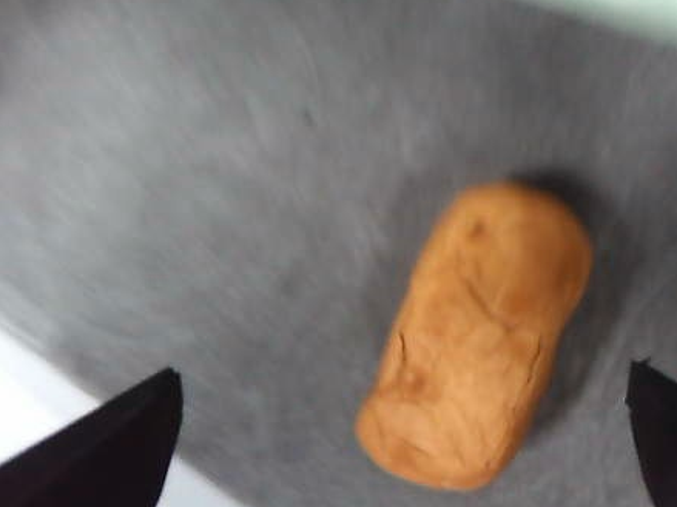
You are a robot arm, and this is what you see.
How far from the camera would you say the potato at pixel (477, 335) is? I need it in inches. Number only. 7.3
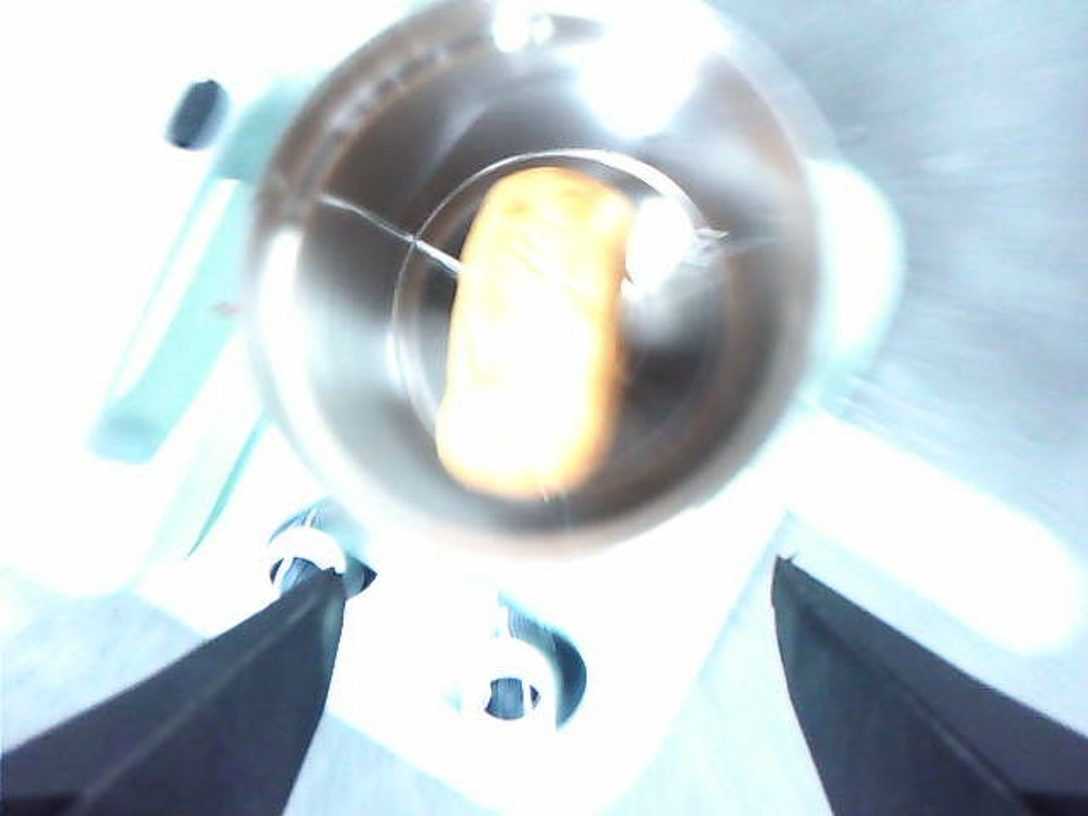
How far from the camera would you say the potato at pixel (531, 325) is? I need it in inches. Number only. 7.9
